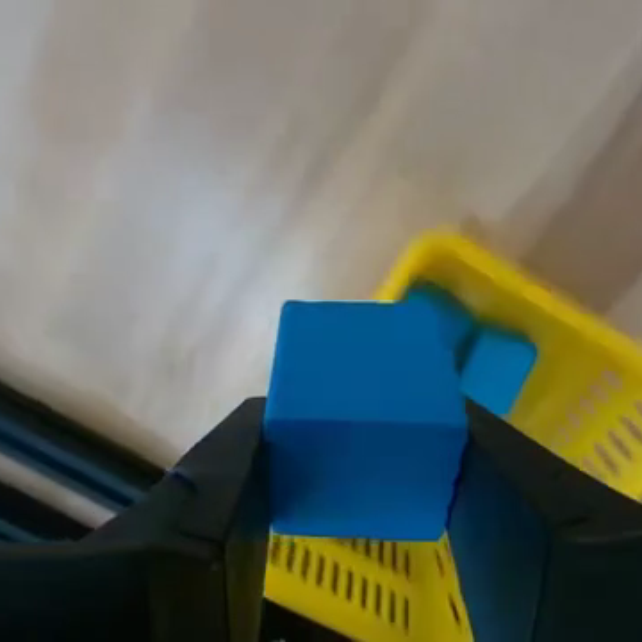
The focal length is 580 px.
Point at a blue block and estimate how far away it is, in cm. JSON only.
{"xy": [362, 425], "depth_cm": 8.7}
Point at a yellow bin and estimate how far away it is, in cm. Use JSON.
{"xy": [621, 412], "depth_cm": 20.9}
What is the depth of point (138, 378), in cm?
25.6
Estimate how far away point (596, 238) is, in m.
0.216
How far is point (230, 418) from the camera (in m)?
0.095
